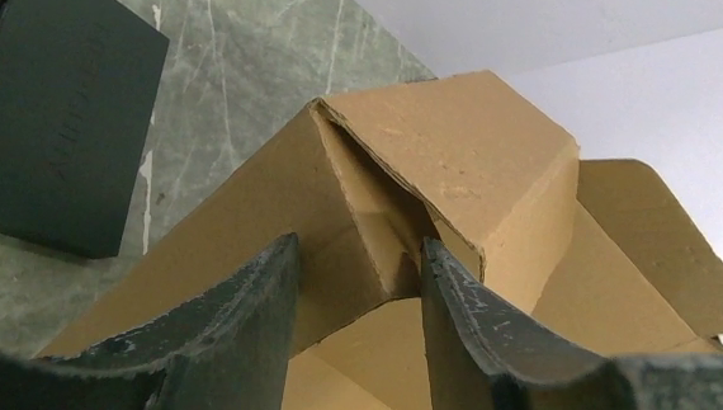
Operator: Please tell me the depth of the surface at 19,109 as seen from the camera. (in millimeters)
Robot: 293 millimeters
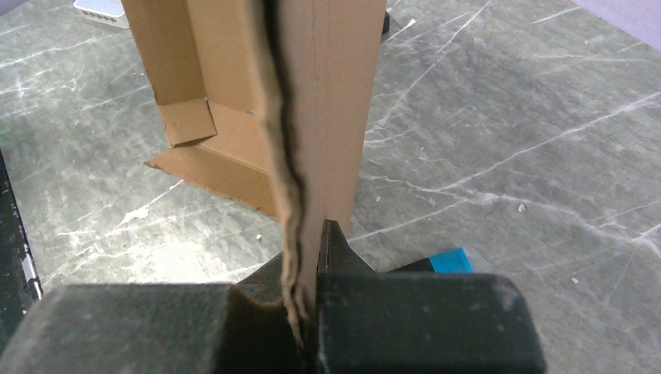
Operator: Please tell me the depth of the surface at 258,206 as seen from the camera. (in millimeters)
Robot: 363 millimeters
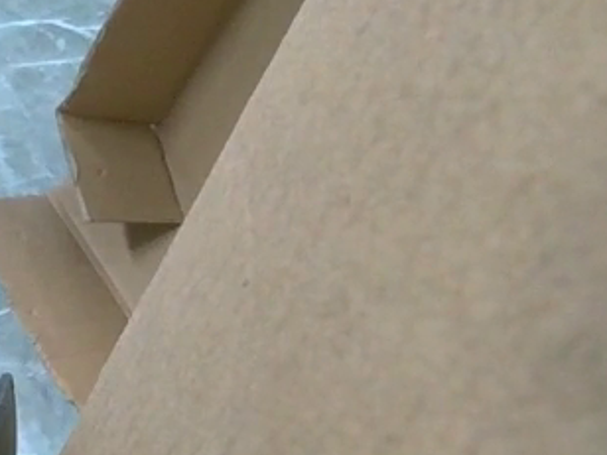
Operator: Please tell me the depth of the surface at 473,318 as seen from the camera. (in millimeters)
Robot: 61 millimeters
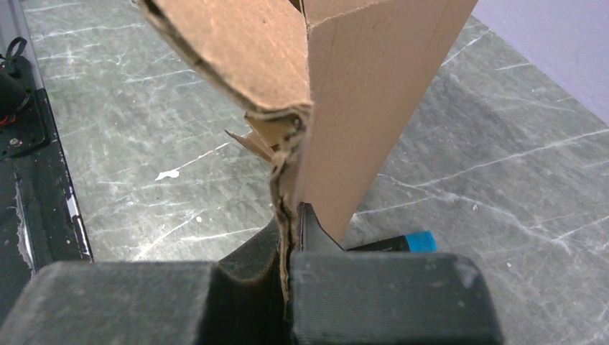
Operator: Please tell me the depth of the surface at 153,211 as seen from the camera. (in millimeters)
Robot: 410 millimeters
